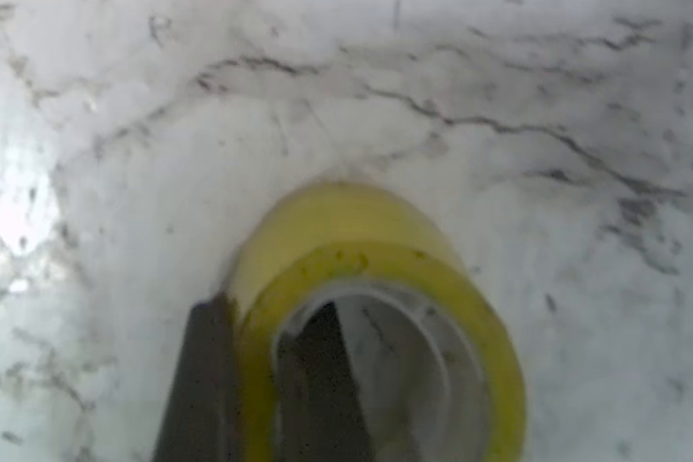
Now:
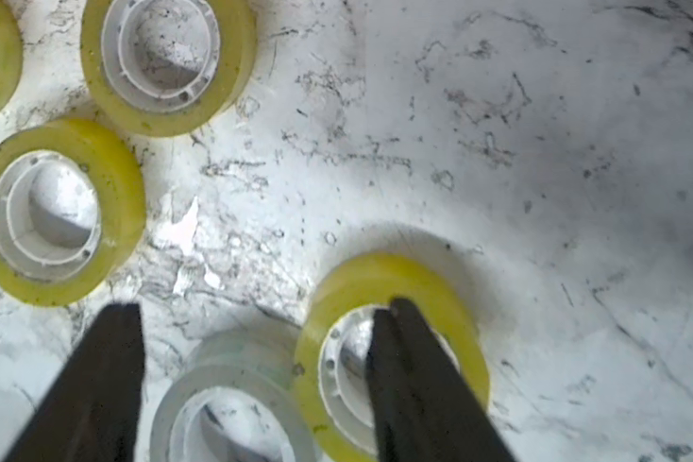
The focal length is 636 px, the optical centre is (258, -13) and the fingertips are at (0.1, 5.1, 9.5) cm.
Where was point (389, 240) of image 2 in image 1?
out of view
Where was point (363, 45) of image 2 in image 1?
[105, 303]
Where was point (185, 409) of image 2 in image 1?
out of view
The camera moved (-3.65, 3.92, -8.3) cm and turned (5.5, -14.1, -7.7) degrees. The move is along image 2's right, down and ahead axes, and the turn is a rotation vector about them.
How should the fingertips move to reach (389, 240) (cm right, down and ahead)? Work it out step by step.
Match in image 1: out of view, so can't triangulate
Depth ≈ 18.0 cm
Right of the camera ≈ 3.7 cm
Down from the camera ≈ 6.7 cm
From the fingertips = (right, down, depth) - fingertips = (3.7, 6.7, 18.0) - (0.1, 5.1, 9.5) = (3.6, 1.6, 8.5) cm
Between the fingers? no
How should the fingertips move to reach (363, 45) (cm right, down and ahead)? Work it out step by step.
Match in image 1: (105, 303)
Lens distortion: small
Without the rotation = (105, 303) rotated by (-5.5, 14.1, 7.7) degrees = (215, 356)
Parallax in y = 356 - 45 = 311 px
Pixels from centre = 356 - (-13) = 369 px
Depth = (focal length * move down - pixels from centre * move ahead) / parallax = (636 * 3.92 - 369 * (-8.3)) / 311 = (2493.12 - (-3062.7)) / 311 = 5555.82 / 311 = 17.9 cm
Right of the camera = (x - centre x) * depth / focal length = (363 - 258) * 17.9 / 636 = 3.0 cm
Down from the camera = (y - centre y) * depth / focal length = (45 - (-13)) * 17.9 / 636 = 1.6 cm
From the fingertips = (right, down, depth) - fingertips = (3.0, 1.6, 17.9) - (0.1, 5.1, 9.5) = (2.9, -3.5, 8.4) cm
Between the fingers? no
